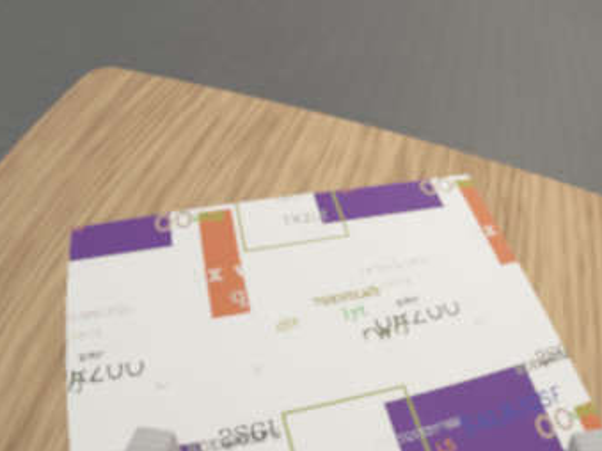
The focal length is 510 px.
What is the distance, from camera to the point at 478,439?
0.18 meters

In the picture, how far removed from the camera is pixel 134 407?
0.18 m

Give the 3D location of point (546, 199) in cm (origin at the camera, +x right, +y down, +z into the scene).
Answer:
(13.7, -1.5, 26.3)

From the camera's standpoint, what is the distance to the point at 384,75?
0.33 meters

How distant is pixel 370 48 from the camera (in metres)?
0.36

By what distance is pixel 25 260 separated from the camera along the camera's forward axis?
0.724ft

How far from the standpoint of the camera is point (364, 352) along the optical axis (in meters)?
0.20

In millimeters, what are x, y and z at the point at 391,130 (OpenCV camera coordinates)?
(53, -56, 296)

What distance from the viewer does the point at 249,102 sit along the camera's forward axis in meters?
0.30

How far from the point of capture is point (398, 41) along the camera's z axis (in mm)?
368

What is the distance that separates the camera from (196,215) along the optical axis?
9.55 inches

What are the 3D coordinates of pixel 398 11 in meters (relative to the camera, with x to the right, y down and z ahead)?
(0.079, -0.183, 0.403)

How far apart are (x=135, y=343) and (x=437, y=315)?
0.419 feet
